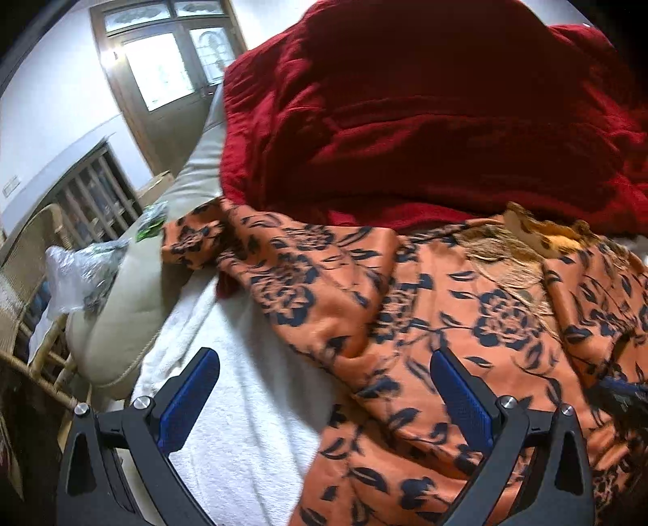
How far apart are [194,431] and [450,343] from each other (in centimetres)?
26.4

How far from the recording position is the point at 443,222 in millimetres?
280

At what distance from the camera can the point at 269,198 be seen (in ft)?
1.28

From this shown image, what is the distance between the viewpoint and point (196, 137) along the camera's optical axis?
2.21 m

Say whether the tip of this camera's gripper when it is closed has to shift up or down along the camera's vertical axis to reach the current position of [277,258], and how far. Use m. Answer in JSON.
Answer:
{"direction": "up", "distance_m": 0.054}

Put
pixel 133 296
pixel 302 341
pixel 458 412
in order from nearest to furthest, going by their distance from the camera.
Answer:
pixel 458 412 < pixel 302 341 < pixel 133 296

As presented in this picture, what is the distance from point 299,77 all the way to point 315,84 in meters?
0.03

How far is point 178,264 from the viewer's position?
33.2cm

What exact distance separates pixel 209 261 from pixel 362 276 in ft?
0.75

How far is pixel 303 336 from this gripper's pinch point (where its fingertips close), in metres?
0.04

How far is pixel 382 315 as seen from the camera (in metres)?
0.22

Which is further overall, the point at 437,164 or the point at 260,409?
the point at 437,164

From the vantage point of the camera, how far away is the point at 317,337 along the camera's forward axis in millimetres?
172

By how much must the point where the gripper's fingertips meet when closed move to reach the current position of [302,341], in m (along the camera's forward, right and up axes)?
(0.040, -0.014, -0.009)

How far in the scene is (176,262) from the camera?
30.3cm

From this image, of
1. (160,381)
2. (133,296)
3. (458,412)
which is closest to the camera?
(458,412)

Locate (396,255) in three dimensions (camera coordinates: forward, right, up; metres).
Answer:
(0.268, 0.082, 0.026)

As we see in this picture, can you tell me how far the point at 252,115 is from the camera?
18.25 inches

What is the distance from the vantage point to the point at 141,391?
23.5cm

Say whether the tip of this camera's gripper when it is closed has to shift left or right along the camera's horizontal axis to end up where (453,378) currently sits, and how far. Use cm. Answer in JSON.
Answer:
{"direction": "right", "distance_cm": 5.5}

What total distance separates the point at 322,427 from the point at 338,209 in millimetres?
286

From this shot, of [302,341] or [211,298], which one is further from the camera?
[211,298]

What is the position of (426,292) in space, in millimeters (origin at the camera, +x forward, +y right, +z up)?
(228, 100, -14)

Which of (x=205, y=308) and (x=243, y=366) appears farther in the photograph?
(x=205, y=308)

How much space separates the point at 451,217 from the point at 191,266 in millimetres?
355

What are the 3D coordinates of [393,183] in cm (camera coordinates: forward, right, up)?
(31.9, 9.7, 13.2)

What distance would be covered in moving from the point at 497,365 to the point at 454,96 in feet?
1.20
